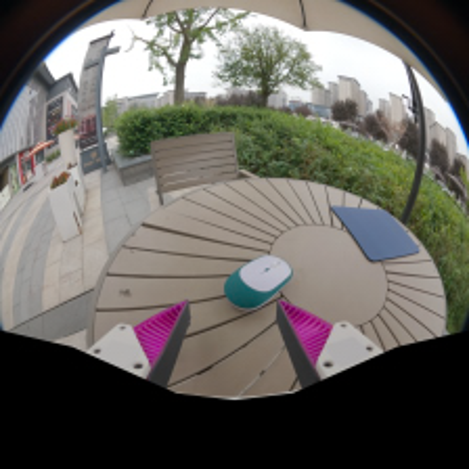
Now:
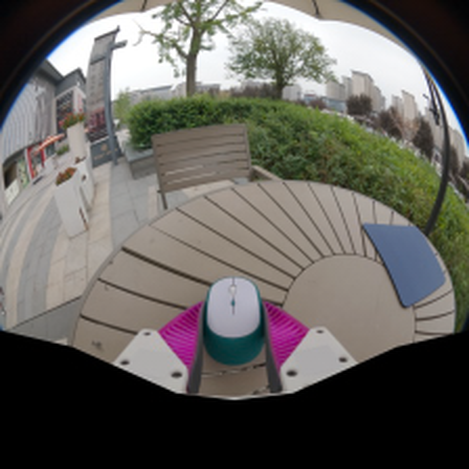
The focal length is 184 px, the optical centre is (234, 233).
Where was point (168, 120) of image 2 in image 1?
[157, 128]
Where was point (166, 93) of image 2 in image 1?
[152, 101]
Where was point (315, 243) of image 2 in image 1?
[290, 217]
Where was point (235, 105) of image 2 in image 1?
[221, 114]
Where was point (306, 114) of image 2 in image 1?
[290, 121]
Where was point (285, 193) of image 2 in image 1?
[267, 186]
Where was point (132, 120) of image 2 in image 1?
[124, 128]
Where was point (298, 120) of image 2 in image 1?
[282, 127]
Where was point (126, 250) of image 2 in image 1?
[146, 225]
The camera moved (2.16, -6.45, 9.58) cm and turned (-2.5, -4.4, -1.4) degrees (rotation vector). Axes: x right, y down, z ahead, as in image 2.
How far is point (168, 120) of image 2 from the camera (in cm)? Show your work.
Match in image 1: (157, 128)
Lens distortion: too large to triangulate
Estimated depth ≈ 238.7 cm
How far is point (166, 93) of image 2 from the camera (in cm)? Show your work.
Match in image 1: (152, 101)
Lens distortion: too large to triangulate
Estimated depth ≈ 332.3 cm
